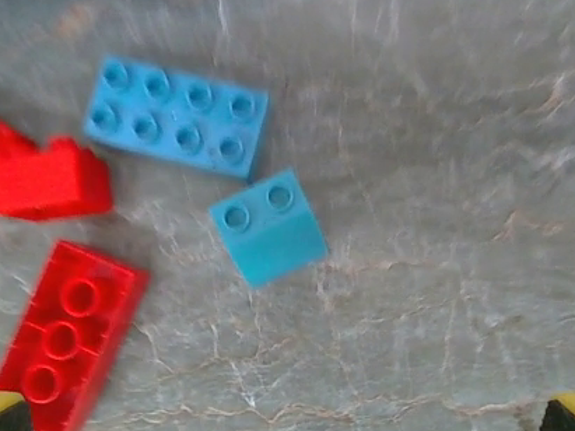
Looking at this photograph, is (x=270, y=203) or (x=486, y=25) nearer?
(x=270, y=203)

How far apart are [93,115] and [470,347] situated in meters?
0.163

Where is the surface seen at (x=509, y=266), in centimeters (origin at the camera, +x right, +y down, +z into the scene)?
(8.4, 1.9, 20.8)

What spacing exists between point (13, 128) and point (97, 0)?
0.207 feet

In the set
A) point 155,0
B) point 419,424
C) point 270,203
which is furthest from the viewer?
point 155,0

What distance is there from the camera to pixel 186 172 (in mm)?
216

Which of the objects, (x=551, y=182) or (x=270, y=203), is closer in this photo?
(x=270, y=203)

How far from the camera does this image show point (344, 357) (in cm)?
20.7

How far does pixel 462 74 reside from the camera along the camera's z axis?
0.216 meters

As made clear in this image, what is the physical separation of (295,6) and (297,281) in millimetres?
111

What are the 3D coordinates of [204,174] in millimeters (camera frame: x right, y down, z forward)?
(-33, -16, 216)

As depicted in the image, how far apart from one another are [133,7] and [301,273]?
129 millimetres

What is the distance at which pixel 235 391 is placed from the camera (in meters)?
0.207

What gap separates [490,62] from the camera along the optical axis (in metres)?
0.216

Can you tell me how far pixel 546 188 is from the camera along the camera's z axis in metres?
0.210

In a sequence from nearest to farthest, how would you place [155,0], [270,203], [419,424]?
[270,203] < [419,424] < [155,0]

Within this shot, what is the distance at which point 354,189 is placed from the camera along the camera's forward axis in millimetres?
213

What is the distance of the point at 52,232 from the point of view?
0.707 ft

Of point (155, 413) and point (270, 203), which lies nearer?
point (270, 203)

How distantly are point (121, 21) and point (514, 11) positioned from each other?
160mm

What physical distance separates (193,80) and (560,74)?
0.469 ft

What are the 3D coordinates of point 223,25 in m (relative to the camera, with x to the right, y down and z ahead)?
(-0.026, -0.077, 0.222)

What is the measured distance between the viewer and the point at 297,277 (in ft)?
0.690
